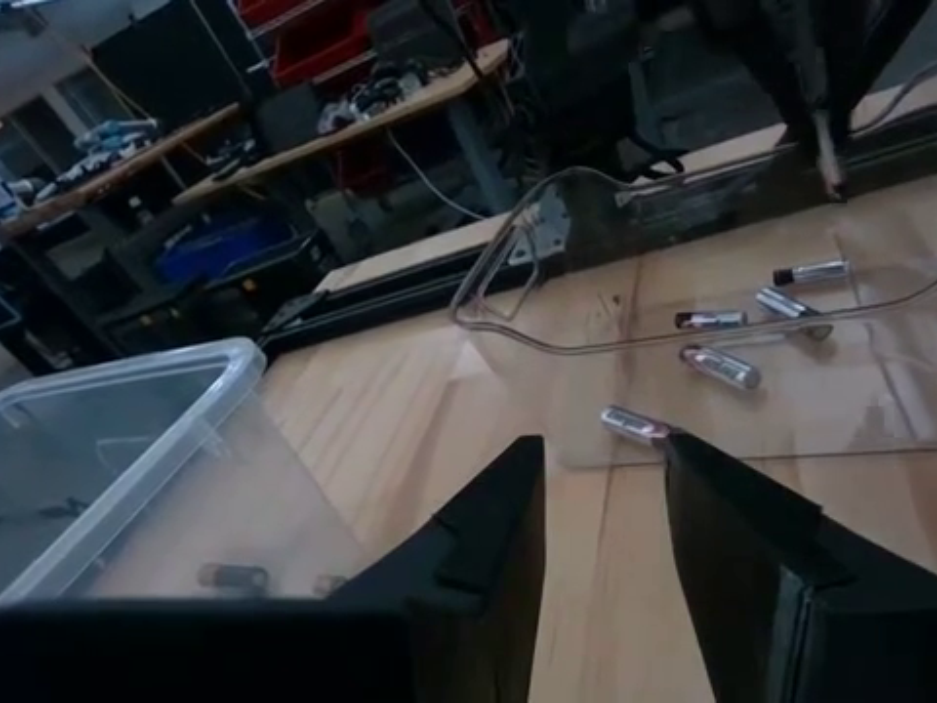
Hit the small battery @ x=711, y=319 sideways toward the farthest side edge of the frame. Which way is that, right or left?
left
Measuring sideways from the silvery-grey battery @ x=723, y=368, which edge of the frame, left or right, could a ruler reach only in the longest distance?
left
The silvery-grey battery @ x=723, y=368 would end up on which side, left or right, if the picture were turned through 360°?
right
